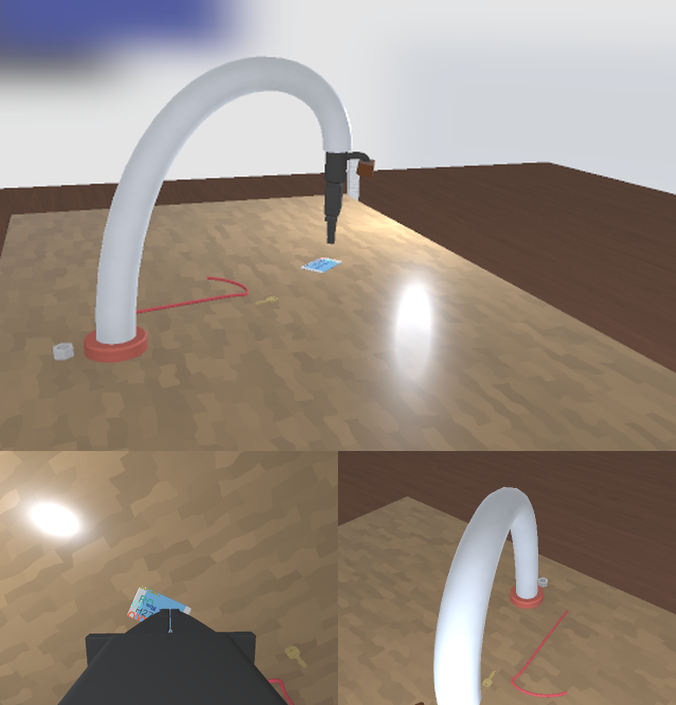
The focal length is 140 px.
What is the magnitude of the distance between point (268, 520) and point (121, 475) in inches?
8.29

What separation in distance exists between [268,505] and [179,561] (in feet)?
0.465

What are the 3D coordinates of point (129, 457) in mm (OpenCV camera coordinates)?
(-52, -160, 180)

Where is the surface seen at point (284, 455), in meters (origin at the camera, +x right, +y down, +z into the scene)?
(0.150, -0.159, 0.176)

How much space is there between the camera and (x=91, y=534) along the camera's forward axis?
196mm

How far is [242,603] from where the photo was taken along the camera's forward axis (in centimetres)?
20.6

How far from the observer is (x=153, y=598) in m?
0.207

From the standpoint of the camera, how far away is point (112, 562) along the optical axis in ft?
0.661

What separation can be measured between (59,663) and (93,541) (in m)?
0.212

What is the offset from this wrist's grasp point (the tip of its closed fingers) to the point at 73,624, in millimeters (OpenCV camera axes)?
(-154, 33, 65)

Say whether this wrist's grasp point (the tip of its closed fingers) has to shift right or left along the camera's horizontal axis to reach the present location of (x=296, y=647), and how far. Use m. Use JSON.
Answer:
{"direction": "right", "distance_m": 0.200}

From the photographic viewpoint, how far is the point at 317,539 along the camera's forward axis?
0.190m

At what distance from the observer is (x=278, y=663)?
219 mm

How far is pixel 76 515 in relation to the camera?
0.632 feet

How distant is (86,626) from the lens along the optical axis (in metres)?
0.217

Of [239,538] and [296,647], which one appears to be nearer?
[239,538]

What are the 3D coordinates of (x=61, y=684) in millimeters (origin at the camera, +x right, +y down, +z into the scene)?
(-184, 182, 234)

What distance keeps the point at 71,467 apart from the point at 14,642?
0.286m

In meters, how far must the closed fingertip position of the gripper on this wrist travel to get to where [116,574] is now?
0.105

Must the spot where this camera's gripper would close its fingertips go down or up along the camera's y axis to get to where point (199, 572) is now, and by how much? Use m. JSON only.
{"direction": "up", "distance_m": 0.049}

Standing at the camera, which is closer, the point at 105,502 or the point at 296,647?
the point at 105,502

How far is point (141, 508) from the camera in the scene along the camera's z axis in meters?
0.189

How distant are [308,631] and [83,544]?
0.365 metres

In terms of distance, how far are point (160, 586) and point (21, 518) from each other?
221 mm
